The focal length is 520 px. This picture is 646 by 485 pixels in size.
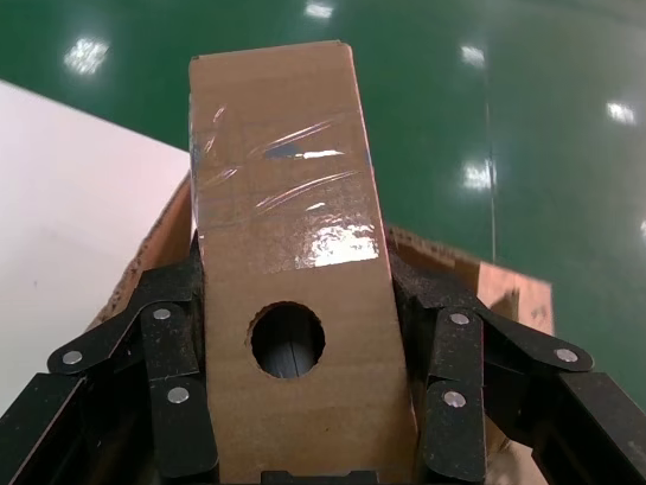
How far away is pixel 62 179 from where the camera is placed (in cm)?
62.1

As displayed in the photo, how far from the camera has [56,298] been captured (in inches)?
21.34

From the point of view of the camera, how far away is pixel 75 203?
60.8 cm

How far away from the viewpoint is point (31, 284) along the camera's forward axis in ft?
1.78

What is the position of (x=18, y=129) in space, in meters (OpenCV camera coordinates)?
(-0.406, -0.151, 0.642)

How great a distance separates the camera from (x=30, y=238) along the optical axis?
569 mm

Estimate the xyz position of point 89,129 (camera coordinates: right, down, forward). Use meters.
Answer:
(-0.321, -0.155, 0.675)

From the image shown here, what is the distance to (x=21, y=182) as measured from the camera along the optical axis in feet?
1.98

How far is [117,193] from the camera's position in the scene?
2.074ft

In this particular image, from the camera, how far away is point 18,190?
59.7 cm

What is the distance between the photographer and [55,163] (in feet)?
2.07
